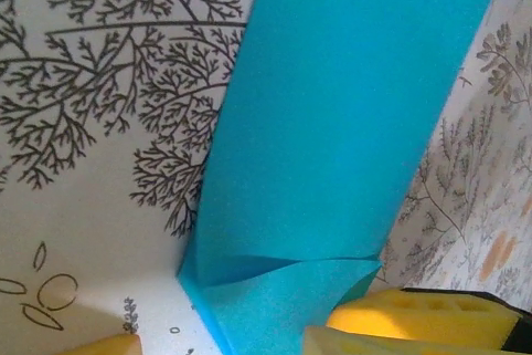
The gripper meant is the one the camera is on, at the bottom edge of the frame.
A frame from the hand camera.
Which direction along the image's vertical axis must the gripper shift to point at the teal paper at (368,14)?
up

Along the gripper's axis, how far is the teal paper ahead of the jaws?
4.4 cm

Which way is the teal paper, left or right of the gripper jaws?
right

